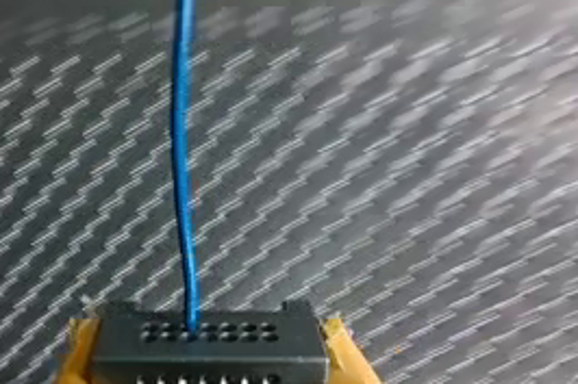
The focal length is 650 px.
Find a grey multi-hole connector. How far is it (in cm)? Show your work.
Location: (242, 365)
Endpoints: (92, 356), (327, 356)
Size in the image = 327 - 92 = 235 px
Physical size: about 4.1 cm
Depth = focal length * physical size / size in the image = 650 * 4.1 / 235 = 11.3 cm
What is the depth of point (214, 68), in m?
0.288
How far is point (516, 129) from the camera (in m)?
0.279
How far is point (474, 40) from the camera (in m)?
0.266
